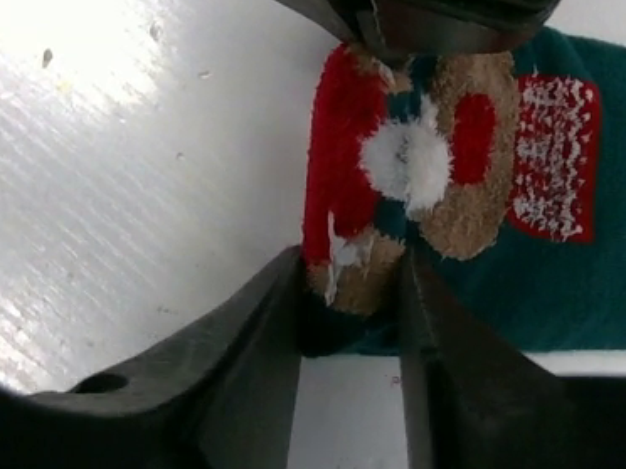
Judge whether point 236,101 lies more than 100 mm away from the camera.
Yes.

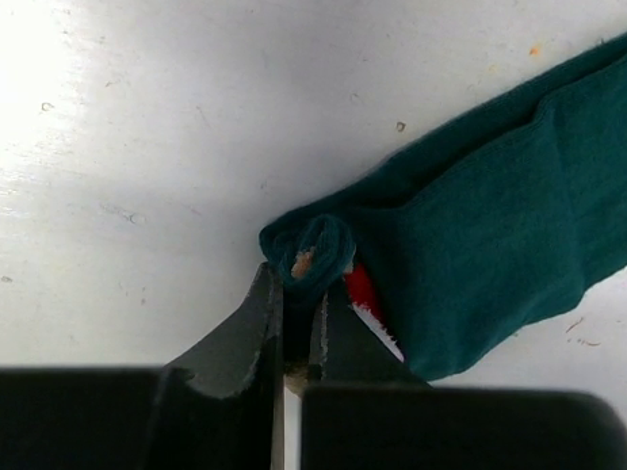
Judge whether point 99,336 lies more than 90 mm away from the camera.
Yes.

